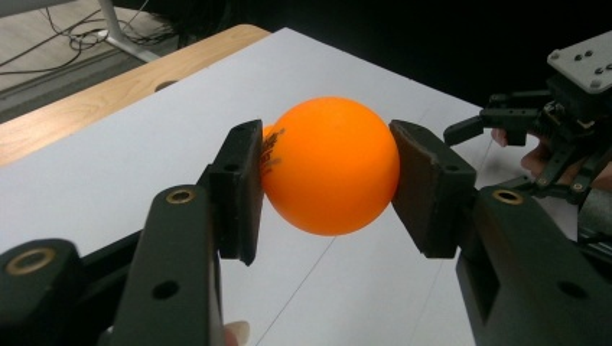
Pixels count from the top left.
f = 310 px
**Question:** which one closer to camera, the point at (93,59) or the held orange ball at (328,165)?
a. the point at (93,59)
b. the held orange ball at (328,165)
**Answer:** b

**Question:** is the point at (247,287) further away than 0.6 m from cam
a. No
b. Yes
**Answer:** a

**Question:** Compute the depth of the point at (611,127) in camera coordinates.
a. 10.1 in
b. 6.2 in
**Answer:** a

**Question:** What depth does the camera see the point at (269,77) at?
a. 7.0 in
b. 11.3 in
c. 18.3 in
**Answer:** c

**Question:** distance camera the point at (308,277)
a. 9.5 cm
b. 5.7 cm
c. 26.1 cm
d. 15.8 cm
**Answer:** c

